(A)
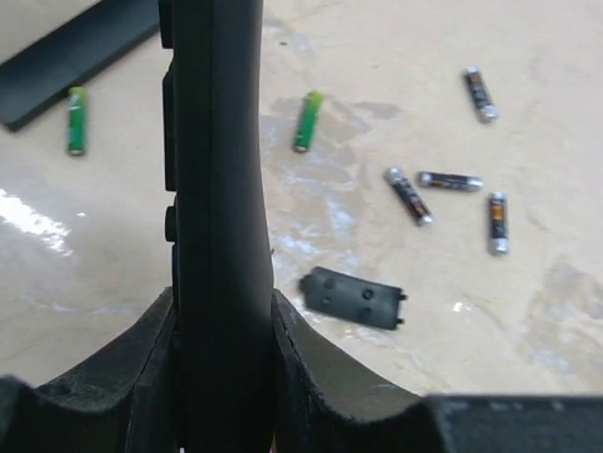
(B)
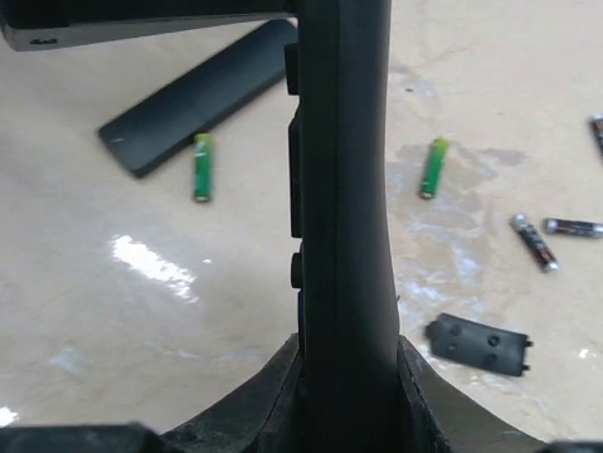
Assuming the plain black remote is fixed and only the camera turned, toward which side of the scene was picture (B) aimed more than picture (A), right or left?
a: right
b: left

b

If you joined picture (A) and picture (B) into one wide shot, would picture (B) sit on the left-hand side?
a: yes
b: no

a

